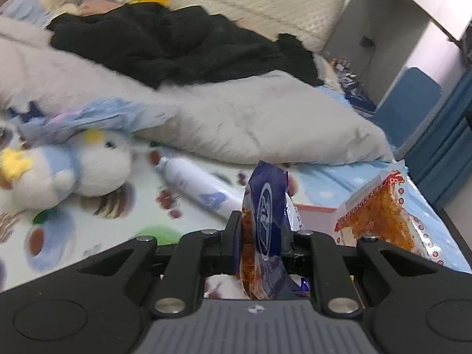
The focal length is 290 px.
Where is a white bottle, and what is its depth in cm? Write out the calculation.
Location: (184, 175)
Endpoints: (192, 198), (207, 172)
Size in pixels = sqrt((207 - 192)^2 + (198 - 172)^2) = 30 px
True size: about 6.0 cm
Depth = focal length * true size / size in pixels = 290 * 6.0 / 30 = 58.0 cm
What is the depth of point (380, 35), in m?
2.08
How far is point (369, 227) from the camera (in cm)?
23.4
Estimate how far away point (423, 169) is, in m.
2.35
